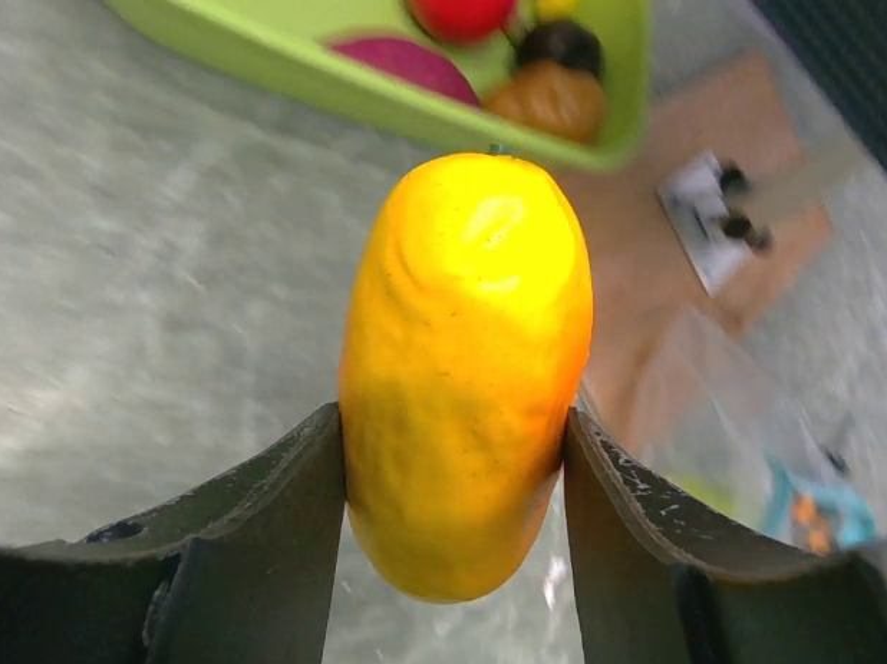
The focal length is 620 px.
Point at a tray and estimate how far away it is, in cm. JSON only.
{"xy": [257, 39], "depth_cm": 27.9}
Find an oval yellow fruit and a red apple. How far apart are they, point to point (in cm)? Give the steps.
Oval yellow fruit: pixel (468, 323), depth ≈ 11.3 cm
Red apple: pixel (455, 27), depth ≈ 39.4 cm
Difference in the image plane ≈ 20.1 cm
Depth difference = 39.4 - 11.3 = 28.1 cm
Straight-line distance = sqrt(difference in the image plane^2 + depth difference^2) = sqrt(20.1^2 + 28.1^2) = 34.5 cm
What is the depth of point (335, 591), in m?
0.339
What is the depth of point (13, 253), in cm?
27.6
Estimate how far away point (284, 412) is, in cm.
33.7
